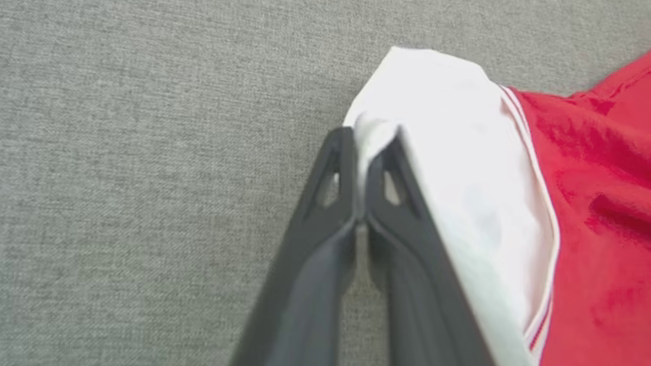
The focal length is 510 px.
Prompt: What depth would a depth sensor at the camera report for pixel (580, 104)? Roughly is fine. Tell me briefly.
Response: The distance from the camera to pixel (580, 104) is 238 mm.

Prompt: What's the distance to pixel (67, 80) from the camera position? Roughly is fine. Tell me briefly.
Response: The camera's distance to pixel (67, 80) comes out to 168 mm.

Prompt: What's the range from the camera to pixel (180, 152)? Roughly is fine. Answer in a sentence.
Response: In this image, the depth of pixel (180, 152) is roughly 174 mm.

